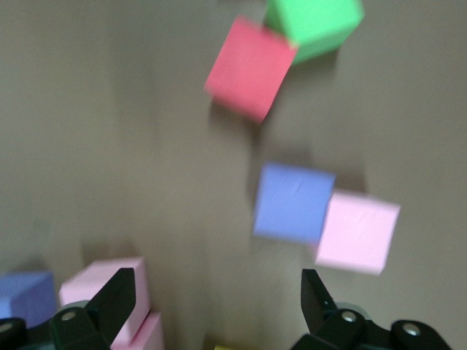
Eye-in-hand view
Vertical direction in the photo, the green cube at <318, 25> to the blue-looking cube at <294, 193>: down.
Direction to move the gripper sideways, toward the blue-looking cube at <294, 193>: right.
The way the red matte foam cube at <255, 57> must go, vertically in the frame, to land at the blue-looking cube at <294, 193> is down.
